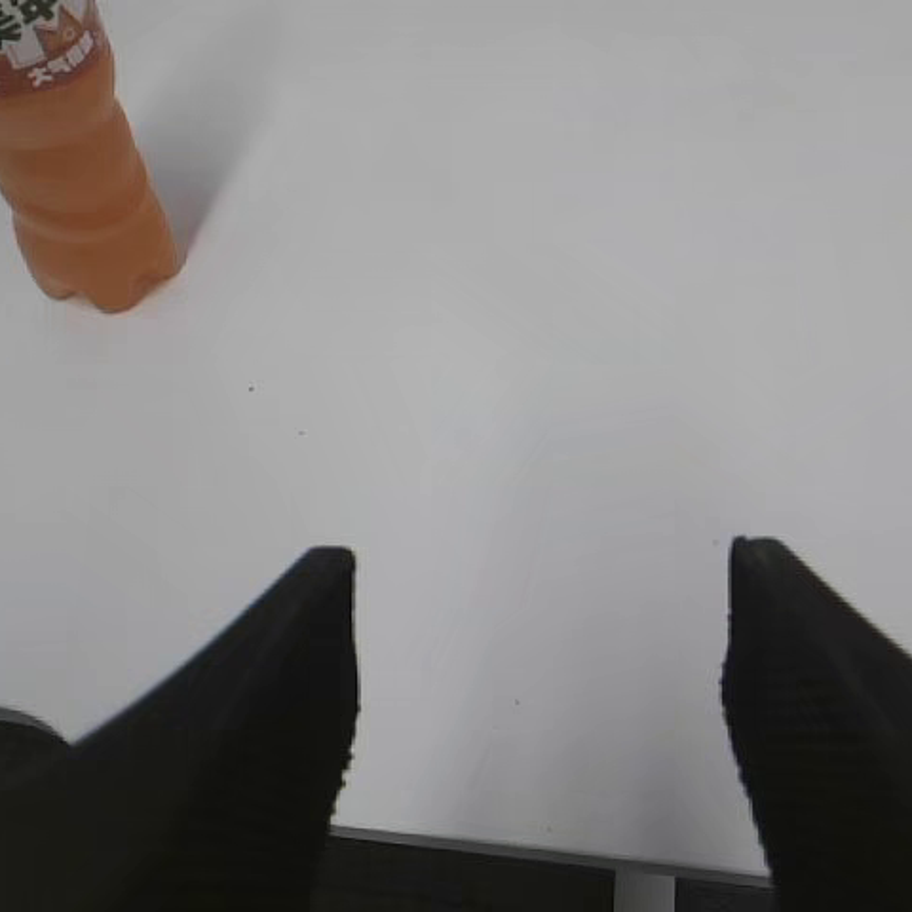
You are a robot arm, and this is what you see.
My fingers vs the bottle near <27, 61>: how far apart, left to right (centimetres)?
17.5 to the left
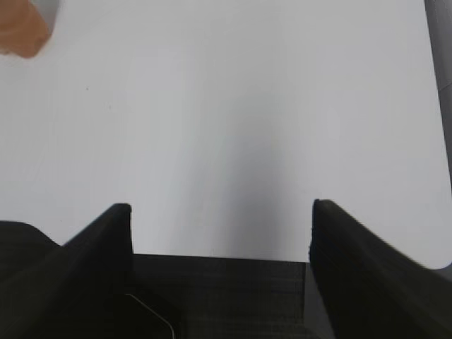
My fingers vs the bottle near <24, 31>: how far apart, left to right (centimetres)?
19.6 to the left
